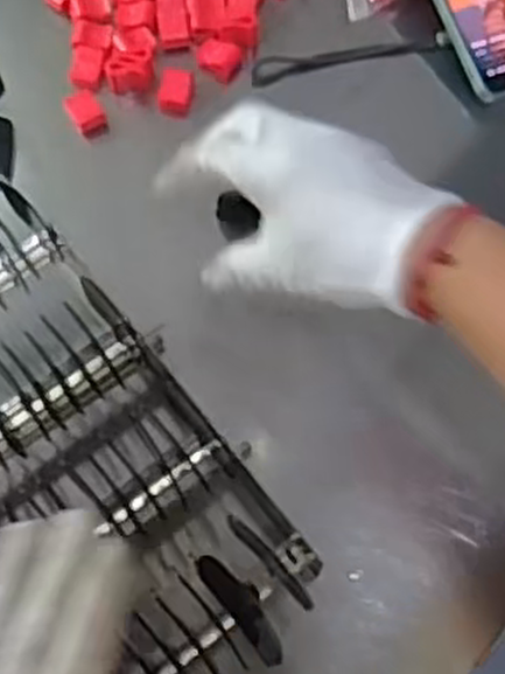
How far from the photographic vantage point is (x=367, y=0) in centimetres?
66.2

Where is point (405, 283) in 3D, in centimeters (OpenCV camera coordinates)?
(6.6, -2.3, 40.1)

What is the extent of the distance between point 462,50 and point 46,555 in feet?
1.44

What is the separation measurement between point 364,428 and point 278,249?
332 millimetres

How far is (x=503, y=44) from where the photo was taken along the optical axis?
2.073ft

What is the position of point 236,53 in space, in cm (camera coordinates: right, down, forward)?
(-1.1, -19.5, 63.9)

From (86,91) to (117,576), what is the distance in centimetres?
37.4

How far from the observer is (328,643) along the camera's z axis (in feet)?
2.50

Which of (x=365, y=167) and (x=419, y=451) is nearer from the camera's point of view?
(x=365, y=167)

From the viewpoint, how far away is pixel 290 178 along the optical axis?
41.9 cm

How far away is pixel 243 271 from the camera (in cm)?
45.6

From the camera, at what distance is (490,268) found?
38.2 cm

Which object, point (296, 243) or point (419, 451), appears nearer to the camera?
point (296, 243)

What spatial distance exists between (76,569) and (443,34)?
454 millimetres

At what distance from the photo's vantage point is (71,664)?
36.4cm

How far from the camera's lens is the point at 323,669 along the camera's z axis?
761 mm

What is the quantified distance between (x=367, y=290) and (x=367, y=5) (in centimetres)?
33.3

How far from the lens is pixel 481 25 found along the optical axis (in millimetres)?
631

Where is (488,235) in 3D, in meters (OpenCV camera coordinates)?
(0.098, -0.042, 0.388)

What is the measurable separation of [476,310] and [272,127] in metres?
0.14
